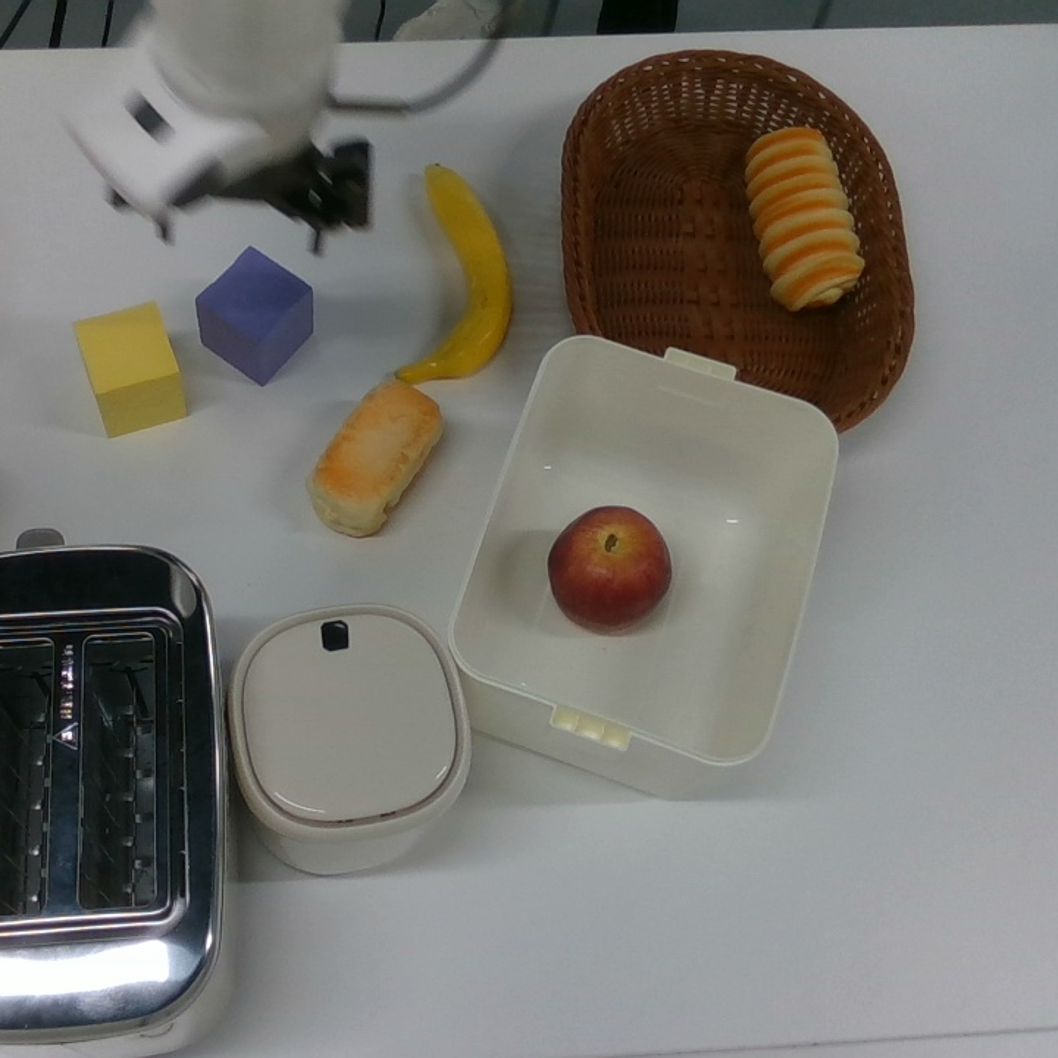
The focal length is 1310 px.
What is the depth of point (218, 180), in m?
0.671
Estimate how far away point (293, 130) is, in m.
0.622
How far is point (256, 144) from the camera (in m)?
0.614
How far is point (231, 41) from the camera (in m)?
0.541
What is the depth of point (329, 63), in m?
0.597
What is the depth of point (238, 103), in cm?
58.7
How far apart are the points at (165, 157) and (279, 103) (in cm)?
5.8
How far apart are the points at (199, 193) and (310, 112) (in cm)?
12.1
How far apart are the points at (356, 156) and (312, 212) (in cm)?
4.7
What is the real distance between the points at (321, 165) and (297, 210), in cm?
3.4
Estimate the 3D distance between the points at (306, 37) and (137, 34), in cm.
9.5
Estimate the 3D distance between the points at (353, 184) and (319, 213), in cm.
4.6
